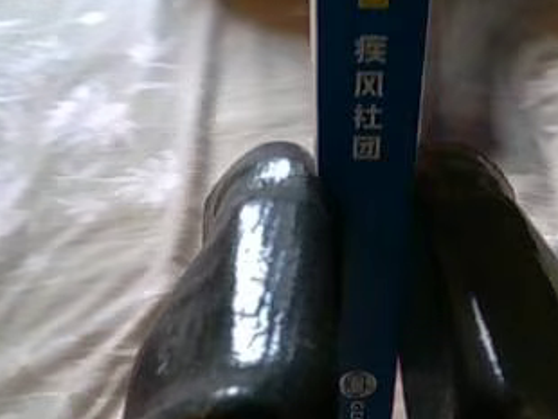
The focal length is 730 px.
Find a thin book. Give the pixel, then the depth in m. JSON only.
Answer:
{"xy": [380, 115], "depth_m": 0.070}

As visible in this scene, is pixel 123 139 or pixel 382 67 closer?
pixel 382 67

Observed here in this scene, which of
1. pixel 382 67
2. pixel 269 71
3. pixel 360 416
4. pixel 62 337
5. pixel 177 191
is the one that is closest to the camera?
pixel 382 67

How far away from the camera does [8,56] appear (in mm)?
707

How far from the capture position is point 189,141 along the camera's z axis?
608mm

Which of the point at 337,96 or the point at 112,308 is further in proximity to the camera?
the point at 112,308

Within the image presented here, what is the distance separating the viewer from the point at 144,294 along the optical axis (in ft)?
1.63

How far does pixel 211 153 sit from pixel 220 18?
0.643 feet

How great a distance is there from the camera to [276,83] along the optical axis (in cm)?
65.6

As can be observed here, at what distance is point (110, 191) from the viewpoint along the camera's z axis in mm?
572

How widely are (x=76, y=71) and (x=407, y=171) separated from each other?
25.81 inches

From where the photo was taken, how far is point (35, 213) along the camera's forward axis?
56.0 cm

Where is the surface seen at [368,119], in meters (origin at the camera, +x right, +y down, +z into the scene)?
(0.009, -0.009, 0.070)

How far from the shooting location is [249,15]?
73.5 centimetres

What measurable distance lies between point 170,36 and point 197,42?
2.8 cm

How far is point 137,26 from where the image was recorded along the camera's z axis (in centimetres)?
73.2

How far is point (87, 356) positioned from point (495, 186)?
1.402ft

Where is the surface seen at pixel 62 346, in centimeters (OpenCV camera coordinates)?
(-14.0, 8.9, 47.2)
